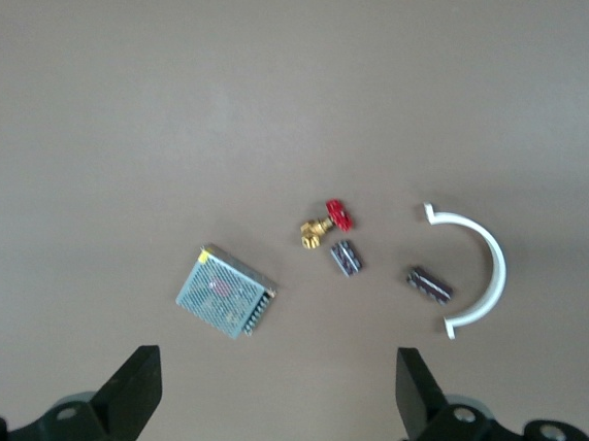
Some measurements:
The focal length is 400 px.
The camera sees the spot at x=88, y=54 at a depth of 62 cm.
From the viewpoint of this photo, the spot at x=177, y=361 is 68 cm away.
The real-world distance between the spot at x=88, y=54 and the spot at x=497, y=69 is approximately 60 cm.
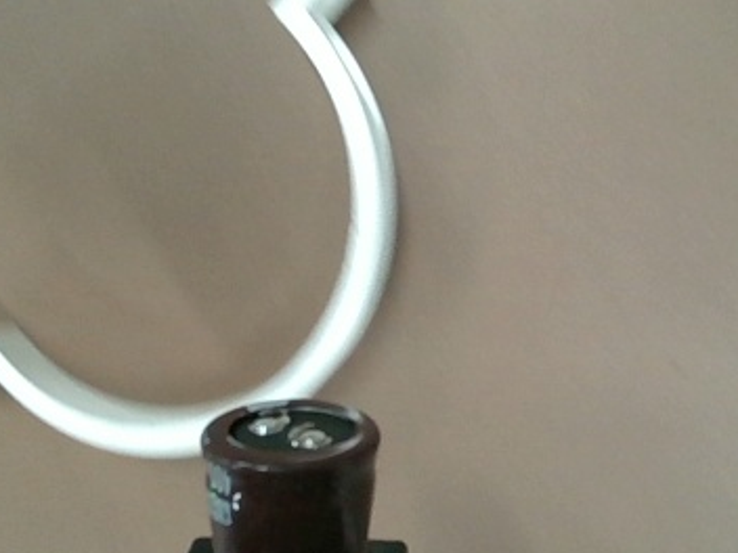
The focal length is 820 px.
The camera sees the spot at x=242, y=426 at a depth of 14 cm.
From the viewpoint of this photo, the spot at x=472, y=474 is 27 cm away.
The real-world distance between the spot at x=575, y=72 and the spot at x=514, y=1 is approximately 3 cm.
